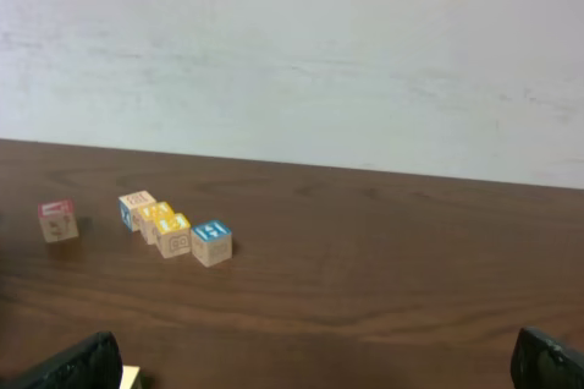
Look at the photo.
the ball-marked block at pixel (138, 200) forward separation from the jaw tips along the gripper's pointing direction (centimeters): 32
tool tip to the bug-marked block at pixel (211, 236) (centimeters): 30
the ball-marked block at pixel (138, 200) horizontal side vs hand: left
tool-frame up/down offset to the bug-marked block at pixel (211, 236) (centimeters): down: 10
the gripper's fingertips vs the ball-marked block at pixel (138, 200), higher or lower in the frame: lower
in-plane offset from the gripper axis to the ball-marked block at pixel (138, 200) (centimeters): left: 18, then down: 9
